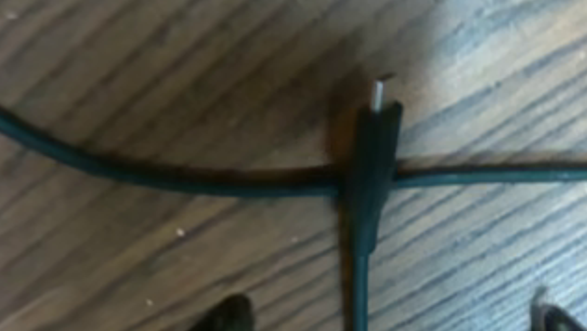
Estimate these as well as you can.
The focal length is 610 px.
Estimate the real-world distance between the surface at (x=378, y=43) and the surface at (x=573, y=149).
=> 5.3 cm
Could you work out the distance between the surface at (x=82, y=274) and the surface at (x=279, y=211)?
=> 4.8 cm
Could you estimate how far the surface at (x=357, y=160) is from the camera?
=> 13.6 cm
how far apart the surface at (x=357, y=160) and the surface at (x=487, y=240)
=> 3.9 cm
